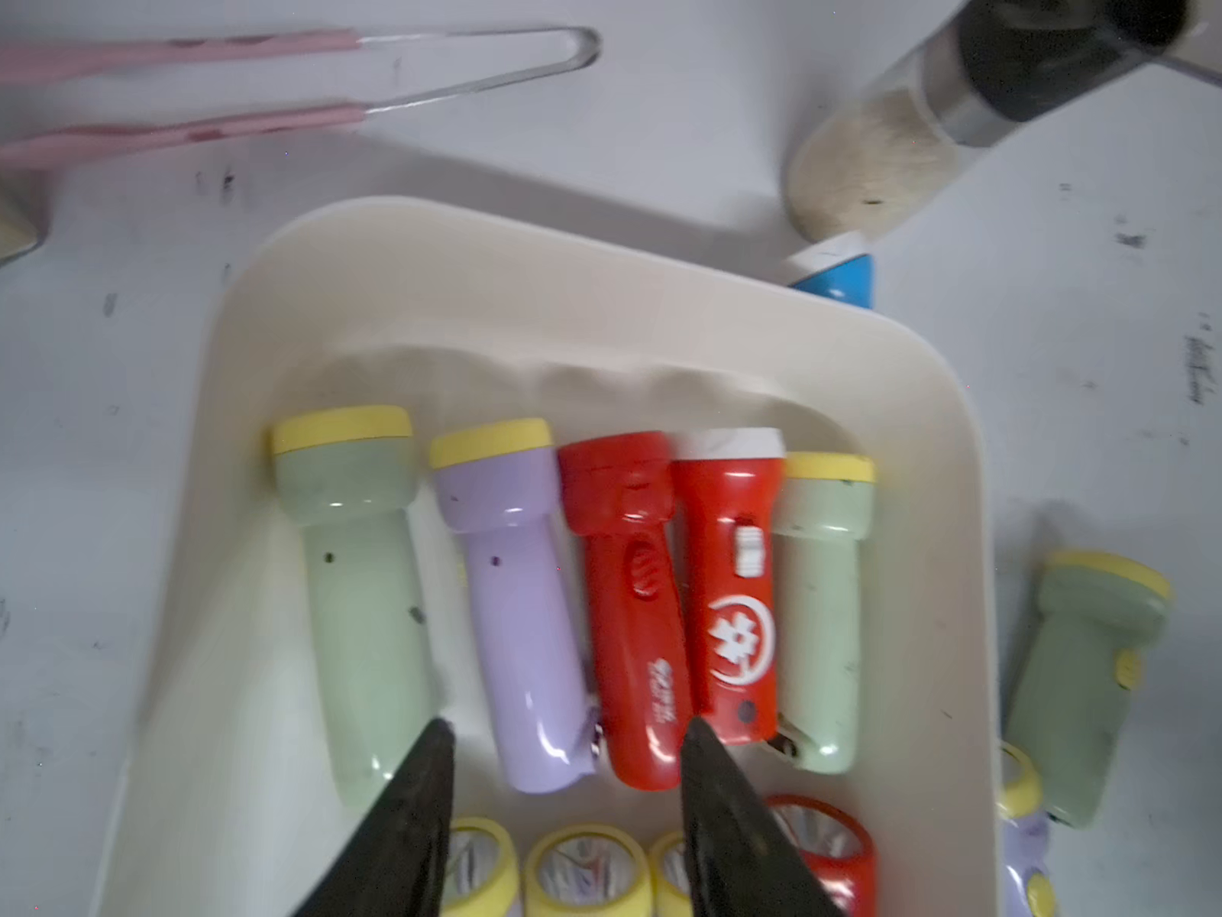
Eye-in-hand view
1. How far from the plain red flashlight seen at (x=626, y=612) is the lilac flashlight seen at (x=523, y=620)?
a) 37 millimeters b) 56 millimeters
a) 37 millimeters
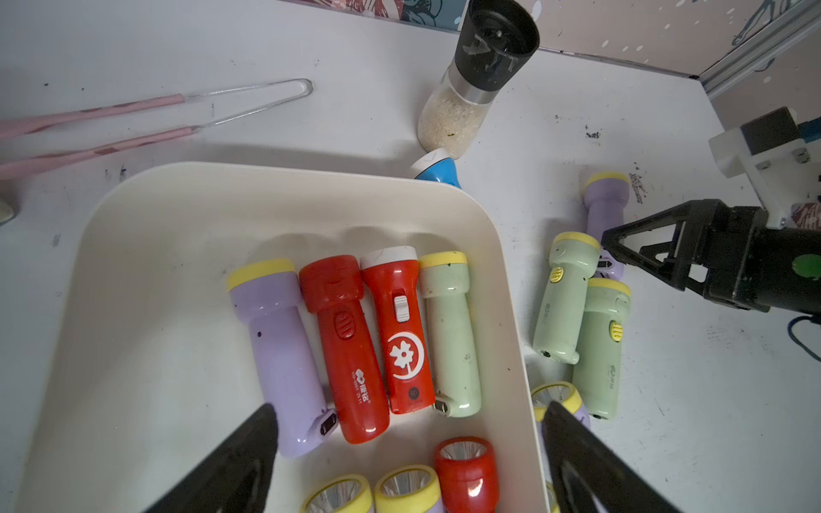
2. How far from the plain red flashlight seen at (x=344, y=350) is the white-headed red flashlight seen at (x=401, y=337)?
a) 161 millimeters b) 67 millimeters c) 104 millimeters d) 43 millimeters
d) 43 millimeters
